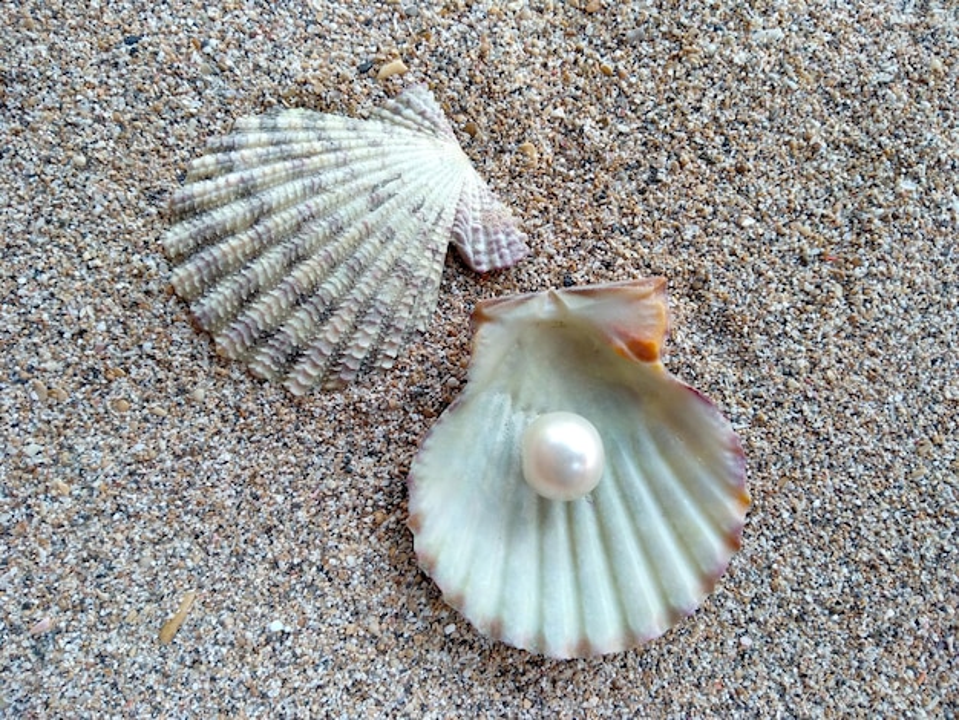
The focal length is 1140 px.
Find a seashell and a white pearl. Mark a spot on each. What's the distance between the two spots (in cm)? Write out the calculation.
Seashell: at (578, 477), depth: about 13.3 cm
White pearl: at (562, 455), depth: about 13.2 cm
Offset in the image plane: about 0.3 cm
Depth offset = 13.3 - 13.2 = 0.1 cm
Distance = sqrt(offset in the image plane^2 + depth offset^2) = sqrt(0.3^2 + 0.1^2) = 0.3 cm
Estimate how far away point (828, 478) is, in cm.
14.5
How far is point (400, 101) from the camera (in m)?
0.143
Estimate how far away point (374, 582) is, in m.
0.141
